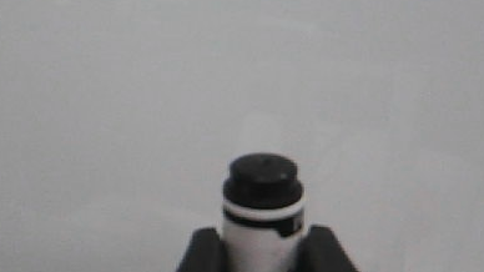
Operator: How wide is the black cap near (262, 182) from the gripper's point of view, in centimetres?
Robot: That'd be about 1.3 centimetres.
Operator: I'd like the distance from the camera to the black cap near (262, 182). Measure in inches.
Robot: I'd say 4.4 inches.
